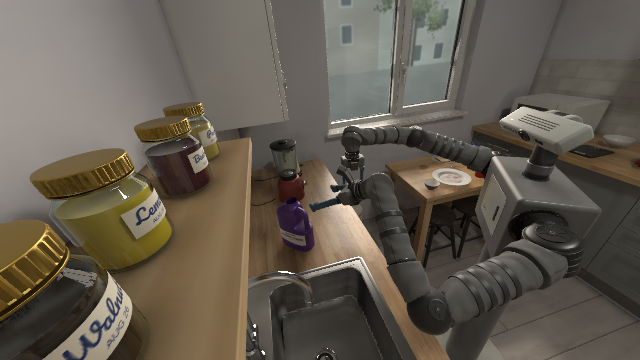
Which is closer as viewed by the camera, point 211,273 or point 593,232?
point 211,273

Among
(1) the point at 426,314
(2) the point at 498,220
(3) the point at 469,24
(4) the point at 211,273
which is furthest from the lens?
(3) the point at 469,24

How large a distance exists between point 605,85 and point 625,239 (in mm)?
1209

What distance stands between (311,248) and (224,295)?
0.894 metres

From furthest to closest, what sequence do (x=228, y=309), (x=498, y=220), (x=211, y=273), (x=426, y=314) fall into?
(x=498, y=220)
(x=426, y=314)
(x=211, y=273)
(x=228, y=309)

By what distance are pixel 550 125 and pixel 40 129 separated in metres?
0.999

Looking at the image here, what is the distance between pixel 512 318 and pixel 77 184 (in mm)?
2261

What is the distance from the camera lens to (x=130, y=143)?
40.7cm

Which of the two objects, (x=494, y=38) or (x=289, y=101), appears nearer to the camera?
(x=289, y=101)

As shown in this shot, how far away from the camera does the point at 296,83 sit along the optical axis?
1711 mm

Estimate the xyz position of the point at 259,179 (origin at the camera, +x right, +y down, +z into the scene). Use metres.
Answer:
(-0.454, -0.004, 1.691)

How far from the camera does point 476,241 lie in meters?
2.157

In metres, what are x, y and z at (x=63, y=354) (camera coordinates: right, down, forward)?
(-0.119, 0.081, 0.105)

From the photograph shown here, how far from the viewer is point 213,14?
2.355ft

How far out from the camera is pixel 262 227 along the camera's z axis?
1218mm

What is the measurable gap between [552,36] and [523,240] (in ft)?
8.479

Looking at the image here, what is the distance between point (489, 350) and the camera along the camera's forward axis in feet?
4.500

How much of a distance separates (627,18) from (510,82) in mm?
704

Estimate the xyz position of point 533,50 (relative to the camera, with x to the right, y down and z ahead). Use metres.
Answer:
(1.970, -1.195, 2.079)

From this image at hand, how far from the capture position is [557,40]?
200.0 cm

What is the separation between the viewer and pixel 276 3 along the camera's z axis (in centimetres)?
145.6

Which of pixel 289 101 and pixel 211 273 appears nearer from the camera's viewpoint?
pixel 211 273

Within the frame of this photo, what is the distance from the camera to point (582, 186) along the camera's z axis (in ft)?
5.202
